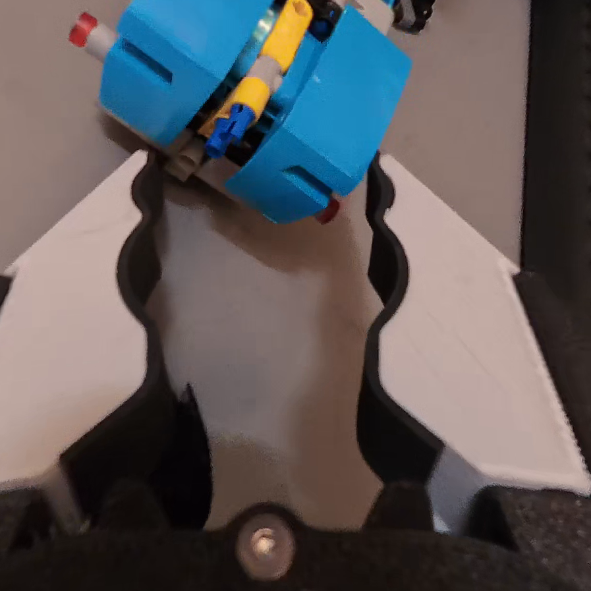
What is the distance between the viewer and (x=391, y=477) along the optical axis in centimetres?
8.2

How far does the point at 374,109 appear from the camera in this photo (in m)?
0.13

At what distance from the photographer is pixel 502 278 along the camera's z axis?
9.3 cm

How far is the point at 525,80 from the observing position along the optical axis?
29.7cm

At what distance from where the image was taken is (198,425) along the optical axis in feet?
0.48

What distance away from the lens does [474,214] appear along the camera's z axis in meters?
0.24

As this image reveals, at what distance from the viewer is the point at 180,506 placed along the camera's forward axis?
142mm

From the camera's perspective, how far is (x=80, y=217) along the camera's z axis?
0.335 ft
